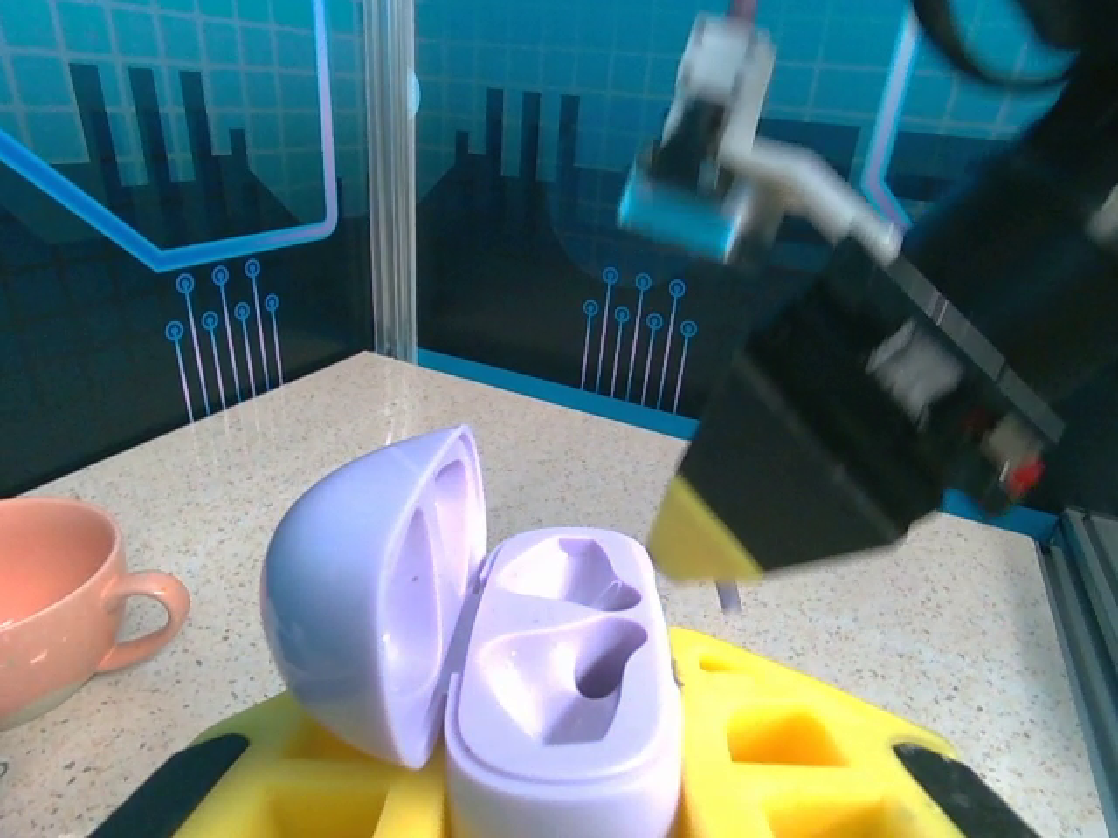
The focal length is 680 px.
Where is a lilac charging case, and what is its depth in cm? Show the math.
Position in the image: (526, 650)
Endpoints: (308, 490), (679, 800)
Apparent size = sqrt((679 - 308)**2 + (800 - 490)**2) = 483 px
Physical size ~ 4.2 cm
Distance = focal length * physical size / apparent size = 680 * 4.2 / 483 = 5.9 cm
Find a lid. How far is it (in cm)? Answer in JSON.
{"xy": [378, 550], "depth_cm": 5.6}
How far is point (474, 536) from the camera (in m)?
0.087
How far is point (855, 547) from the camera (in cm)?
16.0
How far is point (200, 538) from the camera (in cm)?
47.5
